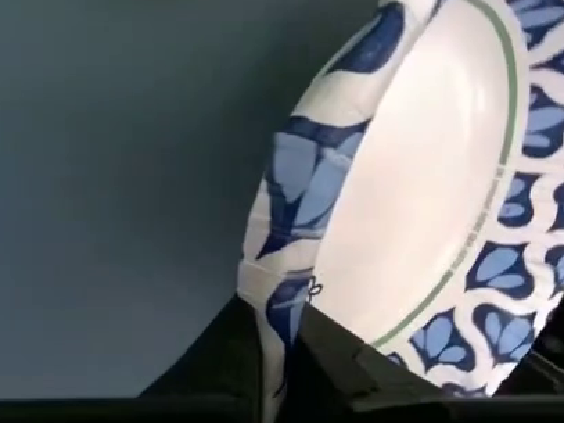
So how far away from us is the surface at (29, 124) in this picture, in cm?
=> 11.4 cm
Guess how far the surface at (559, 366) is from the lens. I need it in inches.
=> 10.5 in
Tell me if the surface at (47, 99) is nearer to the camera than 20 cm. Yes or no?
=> yes
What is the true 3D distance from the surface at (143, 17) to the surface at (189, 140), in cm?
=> 3.8 cm
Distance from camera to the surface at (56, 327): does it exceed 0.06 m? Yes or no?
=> yes
